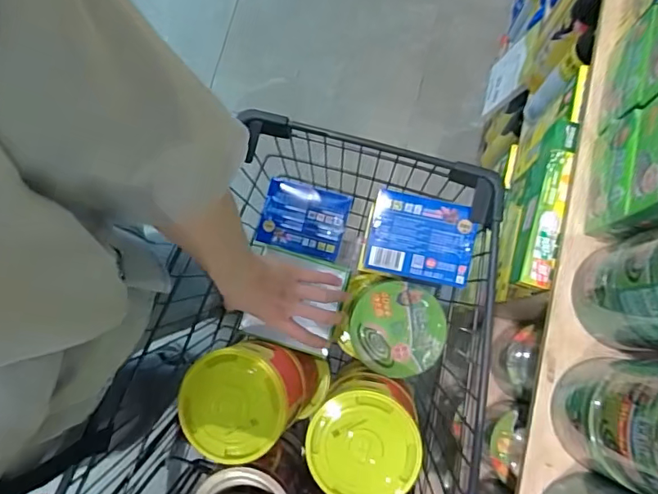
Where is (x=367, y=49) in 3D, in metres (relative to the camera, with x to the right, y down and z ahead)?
(0.126, -0.640, 1.630)

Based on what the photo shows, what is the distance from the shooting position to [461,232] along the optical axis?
647 mm

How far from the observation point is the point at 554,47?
2.948 feet

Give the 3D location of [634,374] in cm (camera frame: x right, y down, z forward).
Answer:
(32.1, 13.4, 52.9)

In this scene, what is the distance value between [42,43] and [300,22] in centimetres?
159.7

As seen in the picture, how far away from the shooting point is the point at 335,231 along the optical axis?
0.806 meters

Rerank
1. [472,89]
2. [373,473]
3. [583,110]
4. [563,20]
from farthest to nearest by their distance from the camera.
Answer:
[472,89], [563,20], [583,110], [373,473]

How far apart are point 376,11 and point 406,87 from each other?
301mm

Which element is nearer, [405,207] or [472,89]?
[405,207]

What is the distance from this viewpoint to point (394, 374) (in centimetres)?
71.1

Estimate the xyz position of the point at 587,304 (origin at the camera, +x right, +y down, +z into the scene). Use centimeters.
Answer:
(31.7, 7.1, 61.9)

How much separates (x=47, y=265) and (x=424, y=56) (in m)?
1.516

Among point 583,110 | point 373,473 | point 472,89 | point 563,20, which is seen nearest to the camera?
point 373,473

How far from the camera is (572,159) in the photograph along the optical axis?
2.362 feet

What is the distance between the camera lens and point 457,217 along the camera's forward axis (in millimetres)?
644

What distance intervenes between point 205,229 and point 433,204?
321 mm

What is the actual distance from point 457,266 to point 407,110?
104.7cm

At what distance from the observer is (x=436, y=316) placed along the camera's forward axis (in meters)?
0.719

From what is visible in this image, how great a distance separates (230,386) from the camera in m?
0.640

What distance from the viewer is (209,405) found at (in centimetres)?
64.4

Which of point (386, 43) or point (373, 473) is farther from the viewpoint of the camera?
point (386, 43)

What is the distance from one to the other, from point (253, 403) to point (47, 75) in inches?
19.06

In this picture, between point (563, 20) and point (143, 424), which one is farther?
point (563, 20)
